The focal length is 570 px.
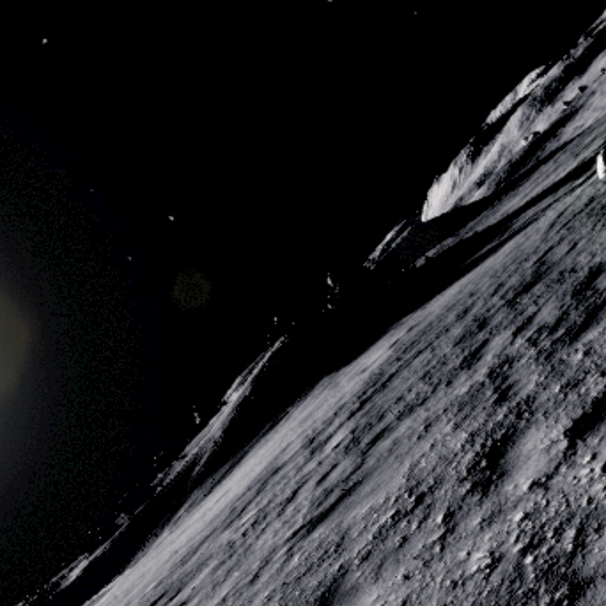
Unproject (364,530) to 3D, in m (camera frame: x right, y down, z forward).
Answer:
(0.66, 2.47, 6.40)

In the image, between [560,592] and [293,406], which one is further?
[293,406]

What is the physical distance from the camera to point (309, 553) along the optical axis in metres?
7.10

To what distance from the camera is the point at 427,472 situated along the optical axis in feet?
21.3

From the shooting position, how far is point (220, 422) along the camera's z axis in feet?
105

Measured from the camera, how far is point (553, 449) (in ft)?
15.8

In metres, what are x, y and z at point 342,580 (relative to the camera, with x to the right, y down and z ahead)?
(0.38, 2.67, 5.70)

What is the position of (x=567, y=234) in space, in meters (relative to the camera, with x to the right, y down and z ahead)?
(5.68, -1.49, 12.30)

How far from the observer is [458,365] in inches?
380

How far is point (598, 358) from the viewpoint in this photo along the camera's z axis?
5.71m

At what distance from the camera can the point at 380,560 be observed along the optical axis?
5.45 meters

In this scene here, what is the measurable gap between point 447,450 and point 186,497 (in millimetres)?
21017

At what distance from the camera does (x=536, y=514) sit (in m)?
4.21

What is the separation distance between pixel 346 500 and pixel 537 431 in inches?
130

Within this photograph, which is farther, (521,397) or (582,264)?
(582,264)

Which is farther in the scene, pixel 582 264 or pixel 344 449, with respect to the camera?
pixel 344 449

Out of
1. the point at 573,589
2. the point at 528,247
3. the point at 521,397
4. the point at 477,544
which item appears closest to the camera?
the point at 573,589

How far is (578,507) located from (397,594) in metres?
1.63

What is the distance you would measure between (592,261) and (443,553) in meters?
6.11

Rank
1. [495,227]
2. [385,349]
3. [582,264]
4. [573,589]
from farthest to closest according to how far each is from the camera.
[495,227]
[385,349]
[582,264]
[573,589]

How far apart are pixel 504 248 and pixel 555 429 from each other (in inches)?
544

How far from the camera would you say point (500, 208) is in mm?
38097

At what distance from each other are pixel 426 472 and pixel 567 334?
7.91 feet
